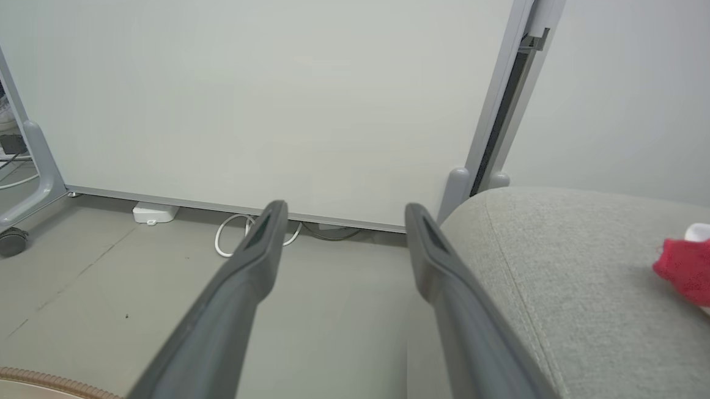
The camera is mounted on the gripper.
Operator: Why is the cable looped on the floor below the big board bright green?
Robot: The looped cable on the floor is white, not bright green.
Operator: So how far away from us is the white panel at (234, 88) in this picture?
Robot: Estimated at 22.1 inches.
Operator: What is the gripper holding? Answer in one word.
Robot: Nothing
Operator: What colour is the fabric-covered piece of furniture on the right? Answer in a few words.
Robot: Light grey
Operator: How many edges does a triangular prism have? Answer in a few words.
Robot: Nine edges
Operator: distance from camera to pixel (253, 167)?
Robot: It's 25.7 inches away.
